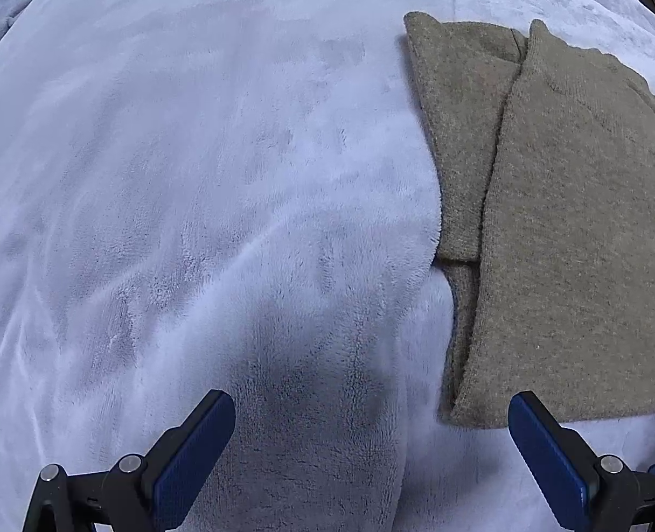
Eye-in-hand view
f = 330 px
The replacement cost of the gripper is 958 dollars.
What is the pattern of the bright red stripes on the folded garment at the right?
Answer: The folded garment has no red stripes; it is a plain olive-brown colour.
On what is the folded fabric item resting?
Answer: On a soft, plush blanket.
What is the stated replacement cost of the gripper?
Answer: 958 dollars.
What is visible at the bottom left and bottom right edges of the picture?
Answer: The gripper's two fingers.
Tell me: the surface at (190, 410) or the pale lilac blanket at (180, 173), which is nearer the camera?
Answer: surface at (190, 410)
